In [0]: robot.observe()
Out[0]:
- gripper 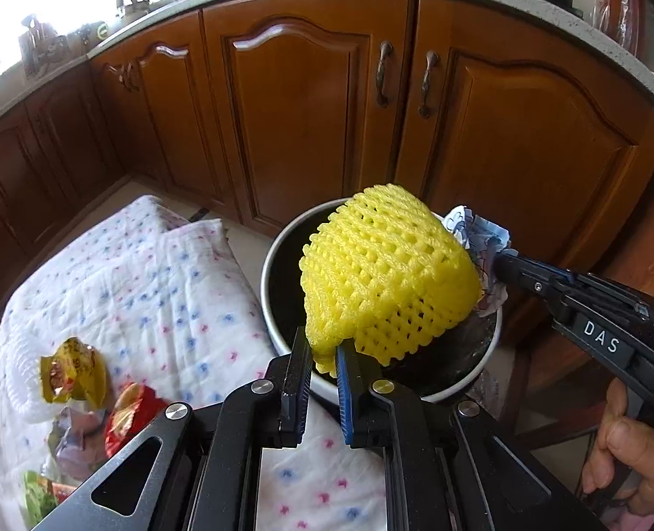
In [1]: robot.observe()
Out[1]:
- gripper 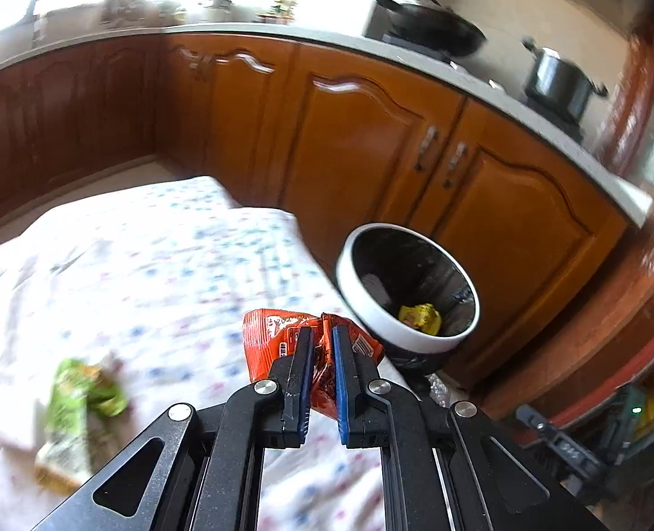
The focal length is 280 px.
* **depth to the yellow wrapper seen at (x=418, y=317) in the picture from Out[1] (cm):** 37.8
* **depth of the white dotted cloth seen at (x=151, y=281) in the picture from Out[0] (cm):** 23.4
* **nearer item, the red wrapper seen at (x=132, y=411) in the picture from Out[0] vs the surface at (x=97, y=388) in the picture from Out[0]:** red wrapper seen at (x=132, y=411) in the picture from Out[0]
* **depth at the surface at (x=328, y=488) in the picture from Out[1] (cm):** 16.5
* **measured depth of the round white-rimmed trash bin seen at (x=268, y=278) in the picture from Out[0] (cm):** 20.5
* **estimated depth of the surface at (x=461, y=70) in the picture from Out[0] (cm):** 29.5
